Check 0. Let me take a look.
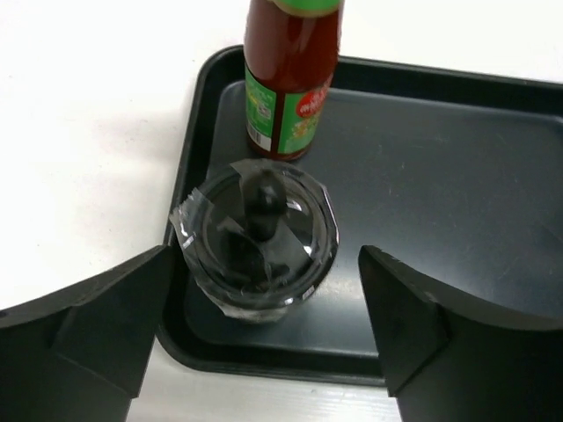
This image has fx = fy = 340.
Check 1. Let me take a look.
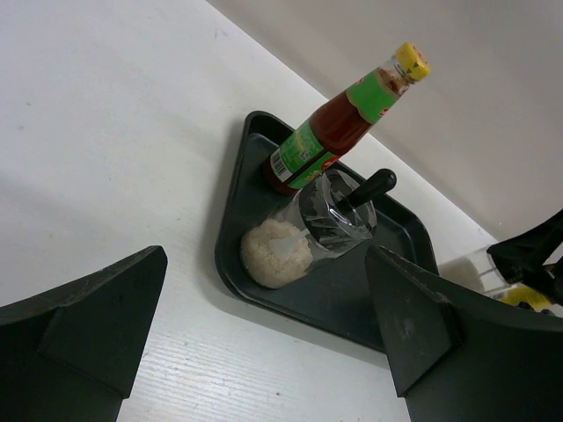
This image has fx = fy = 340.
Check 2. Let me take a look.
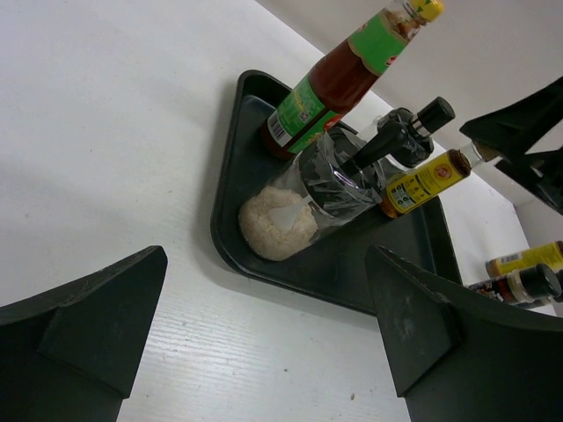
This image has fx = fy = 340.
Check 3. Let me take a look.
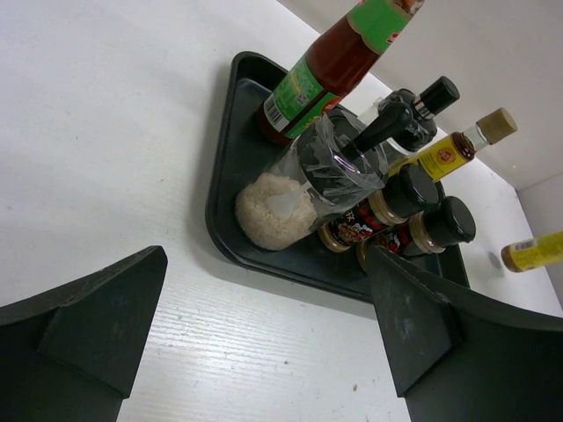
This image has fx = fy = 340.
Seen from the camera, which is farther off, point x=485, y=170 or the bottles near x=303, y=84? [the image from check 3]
Point x=485, y=170, it's more distant.
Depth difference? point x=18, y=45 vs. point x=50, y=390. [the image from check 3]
Roughly 15.9 centimeters.
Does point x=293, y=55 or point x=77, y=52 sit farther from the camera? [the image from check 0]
That's point x=77, y=52.
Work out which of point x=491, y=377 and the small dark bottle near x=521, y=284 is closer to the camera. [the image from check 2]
Closer: point x=491, y=377
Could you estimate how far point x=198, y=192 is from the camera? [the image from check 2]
I'd estimate 28.5 centimeters.
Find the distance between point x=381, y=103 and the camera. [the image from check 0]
The depth is 29.1 centimeters.
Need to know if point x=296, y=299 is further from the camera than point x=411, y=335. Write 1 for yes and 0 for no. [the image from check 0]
1
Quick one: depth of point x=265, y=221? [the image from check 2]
27.1 centimeters, roughly.
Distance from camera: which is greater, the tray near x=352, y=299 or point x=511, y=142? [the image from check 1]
My answer is point x=511, y=142.
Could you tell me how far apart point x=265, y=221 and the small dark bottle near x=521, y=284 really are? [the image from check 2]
My estimate is 33.5 centimeters.
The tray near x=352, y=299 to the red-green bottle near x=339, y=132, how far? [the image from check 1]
Looks like 18.4 centimeters.
